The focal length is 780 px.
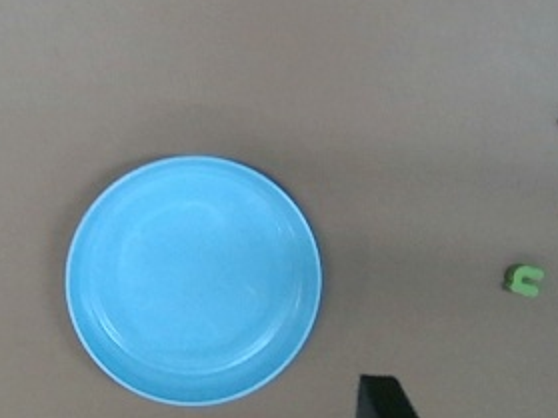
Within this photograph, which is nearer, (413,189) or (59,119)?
(59,119)

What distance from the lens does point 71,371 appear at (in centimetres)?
63.5

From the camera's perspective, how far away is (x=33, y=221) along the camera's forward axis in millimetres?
607

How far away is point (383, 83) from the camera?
0.632m

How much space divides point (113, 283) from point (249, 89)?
19.0cm

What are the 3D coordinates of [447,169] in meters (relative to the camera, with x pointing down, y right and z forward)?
(-0.034, 0.134, 0.653)

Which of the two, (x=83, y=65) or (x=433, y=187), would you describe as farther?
(x=433, y=187)

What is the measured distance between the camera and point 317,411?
673mm

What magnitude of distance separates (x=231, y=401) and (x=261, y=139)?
218 mm

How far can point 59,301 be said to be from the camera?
0.622 meters

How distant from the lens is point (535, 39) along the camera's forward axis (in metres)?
0.645

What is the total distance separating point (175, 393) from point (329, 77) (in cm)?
28.0

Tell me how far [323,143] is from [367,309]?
14.2 centimetres

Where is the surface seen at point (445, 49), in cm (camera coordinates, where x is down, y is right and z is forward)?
(-13.0, 13.2, 63.5)

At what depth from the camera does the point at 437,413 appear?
2.261ft

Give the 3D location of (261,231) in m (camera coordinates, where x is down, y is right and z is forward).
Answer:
(0.017, -0.016, 0.632)

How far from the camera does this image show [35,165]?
599mm

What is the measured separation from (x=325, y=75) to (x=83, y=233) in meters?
0.228

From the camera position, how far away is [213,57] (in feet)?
1.991

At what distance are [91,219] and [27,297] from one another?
0.090 meters

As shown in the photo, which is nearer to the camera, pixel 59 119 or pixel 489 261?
pixel 59 119
